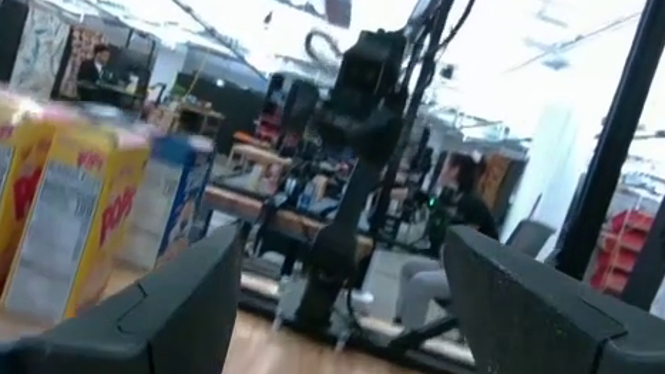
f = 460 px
(1) If you measured the frontmost orange box @ x=71, y=242 with a tape, what would you get along its longest side in millimeters? Number only.
Solution: 125
(2) What distance separates the yellow cereal box @ x=6, y=132 from the frontmost orange box @ x=71, y=242 in millimeters? Number only.
Solution: 76
